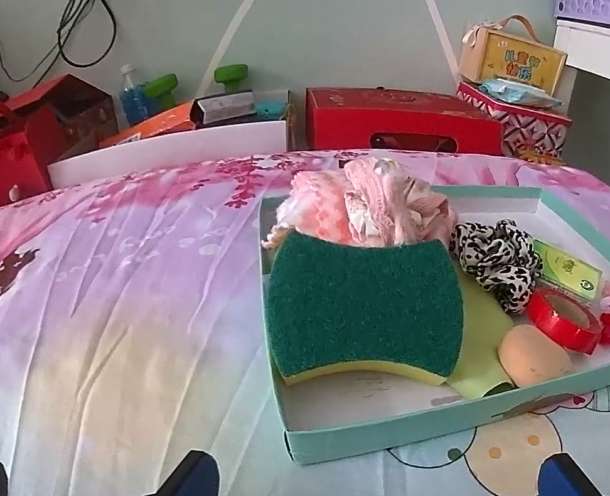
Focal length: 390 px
Checking: how far is the teal tray at pixel [390, 433] from my camera right now? Answer: 0.153 m
When you look at this photo, can you tell me which of the two, the red tape roll at pixel [567, 318] or pixel [584, 233], is positioned farther away from the camera that took it? Answer: Pixel [584, 233]
Find the depth of pixel [427, 46]. Answer: 0.774 m
how far away is pixel [127, 439] from the camera in this shot Answer: 0.176 m
depth of pixel [511, 28] Answer: 0.686 m
